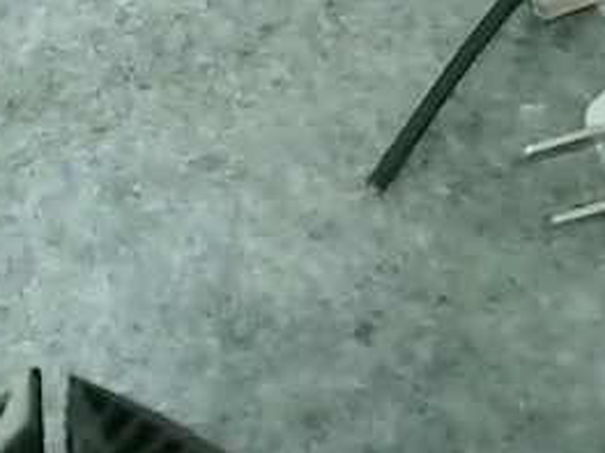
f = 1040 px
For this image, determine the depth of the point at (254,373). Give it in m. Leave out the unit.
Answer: 0.159
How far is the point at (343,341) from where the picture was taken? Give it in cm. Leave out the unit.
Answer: 16.1
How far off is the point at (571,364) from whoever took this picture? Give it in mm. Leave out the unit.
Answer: 162
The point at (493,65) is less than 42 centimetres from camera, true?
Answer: yes
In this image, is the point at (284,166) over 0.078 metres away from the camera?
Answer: yes
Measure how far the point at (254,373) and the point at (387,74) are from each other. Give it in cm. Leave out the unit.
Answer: 5.2
